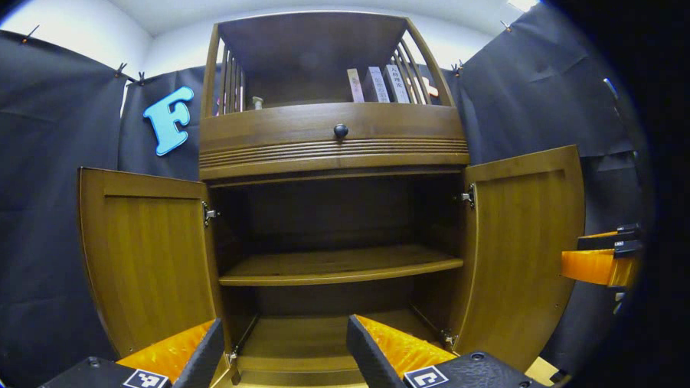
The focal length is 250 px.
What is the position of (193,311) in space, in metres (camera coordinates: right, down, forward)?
(-0.243, 0.225, 0.305)

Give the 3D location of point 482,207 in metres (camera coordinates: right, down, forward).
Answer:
(0.266, 0.022, 0.415)

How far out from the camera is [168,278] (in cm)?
26.3

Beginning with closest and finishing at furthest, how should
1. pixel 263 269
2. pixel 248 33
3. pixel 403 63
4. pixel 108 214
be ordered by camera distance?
pixel 108 214
pixel 263 269
pixel 248 33
pixel 403 63

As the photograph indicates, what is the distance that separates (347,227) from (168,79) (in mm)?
1123

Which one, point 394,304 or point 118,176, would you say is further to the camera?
point 394,304

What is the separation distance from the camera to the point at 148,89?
0.798m

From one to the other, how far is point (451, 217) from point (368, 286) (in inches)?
16.29

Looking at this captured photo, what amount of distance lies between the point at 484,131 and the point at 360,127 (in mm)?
1004

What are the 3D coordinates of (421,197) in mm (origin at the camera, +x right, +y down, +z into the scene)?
(236, 7, 727)

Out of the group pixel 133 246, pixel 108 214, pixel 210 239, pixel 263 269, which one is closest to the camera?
pixel 108 214

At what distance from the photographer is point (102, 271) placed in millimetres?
143

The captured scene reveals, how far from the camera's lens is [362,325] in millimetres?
127

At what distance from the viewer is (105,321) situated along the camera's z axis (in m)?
0.123

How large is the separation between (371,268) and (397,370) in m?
0.391

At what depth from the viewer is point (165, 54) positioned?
1.081m

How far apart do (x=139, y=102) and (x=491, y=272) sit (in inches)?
57.21

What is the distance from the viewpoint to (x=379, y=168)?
444 mm

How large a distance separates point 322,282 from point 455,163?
361mm

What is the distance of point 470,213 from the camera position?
17.56 inches

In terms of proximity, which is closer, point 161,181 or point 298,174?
point 161,181

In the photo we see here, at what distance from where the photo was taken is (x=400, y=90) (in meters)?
0.690

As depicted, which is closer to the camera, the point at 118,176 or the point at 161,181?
the point at 118,176
